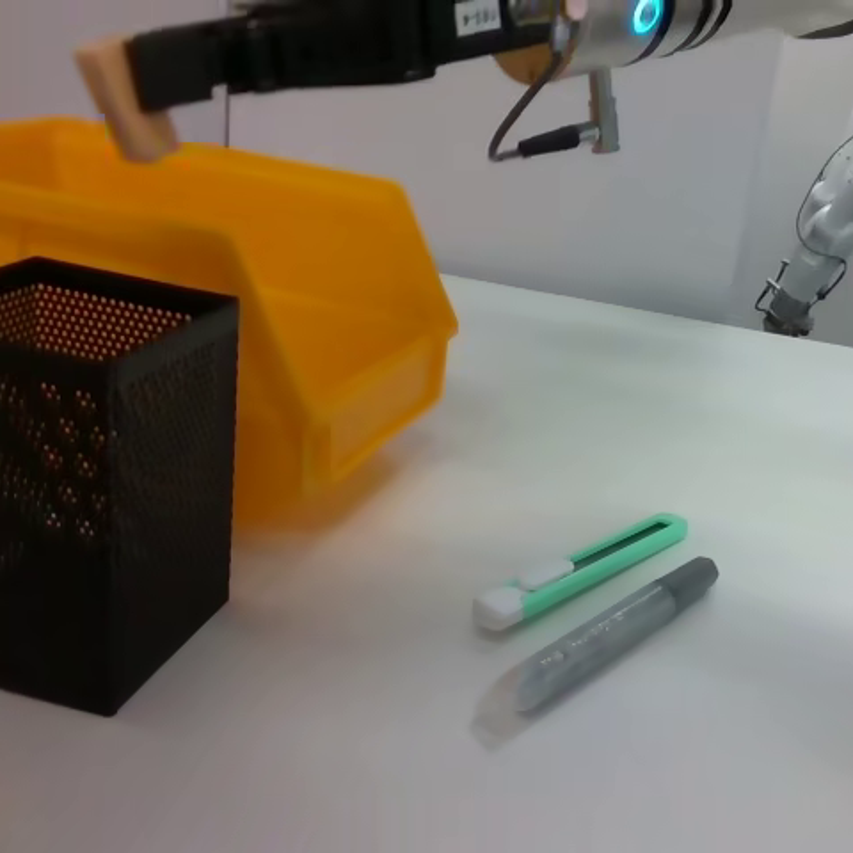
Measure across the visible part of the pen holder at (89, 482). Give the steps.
Real size ≈ 13.4 cm
Edges: (114, 274), (114, 713)
Size in pixels = 713 - 274 = 439 px
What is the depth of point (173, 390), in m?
0.31
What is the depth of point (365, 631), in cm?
37.0
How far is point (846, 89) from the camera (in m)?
2.33
